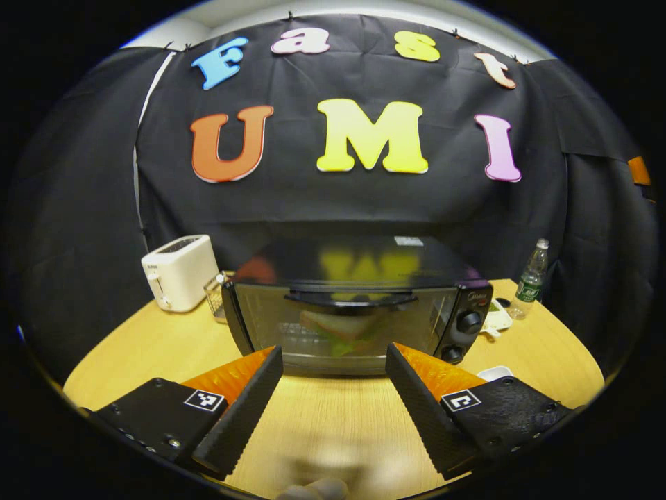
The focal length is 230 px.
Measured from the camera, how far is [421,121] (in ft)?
1.73

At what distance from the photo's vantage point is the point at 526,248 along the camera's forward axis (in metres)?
0.59

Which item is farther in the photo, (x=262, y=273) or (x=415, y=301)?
(x=262, y=273)

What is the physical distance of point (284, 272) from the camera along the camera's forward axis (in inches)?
9.99

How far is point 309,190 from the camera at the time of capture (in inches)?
23.00

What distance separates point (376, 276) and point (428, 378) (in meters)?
0.16

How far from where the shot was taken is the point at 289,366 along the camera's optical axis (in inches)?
10.84

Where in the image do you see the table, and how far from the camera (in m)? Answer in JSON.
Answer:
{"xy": [327, 417], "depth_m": 0.210}

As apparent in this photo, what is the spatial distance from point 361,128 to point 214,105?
1.681 ft

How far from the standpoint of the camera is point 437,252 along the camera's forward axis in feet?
1.00

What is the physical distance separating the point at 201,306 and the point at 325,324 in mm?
382

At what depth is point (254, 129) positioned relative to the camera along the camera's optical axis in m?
0.55

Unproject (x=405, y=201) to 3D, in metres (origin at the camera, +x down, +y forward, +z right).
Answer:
(-0.153, 0.580, 0.201)

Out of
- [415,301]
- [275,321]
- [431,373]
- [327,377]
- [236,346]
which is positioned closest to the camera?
[431,373]

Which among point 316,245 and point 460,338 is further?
point 316,245

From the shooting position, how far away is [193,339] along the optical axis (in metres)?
0.34

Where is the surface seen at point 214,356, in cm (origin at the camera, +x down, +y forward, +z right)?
(21.0, 30.7, -20.9)

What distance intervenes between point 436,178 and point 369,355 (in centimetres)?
55.4
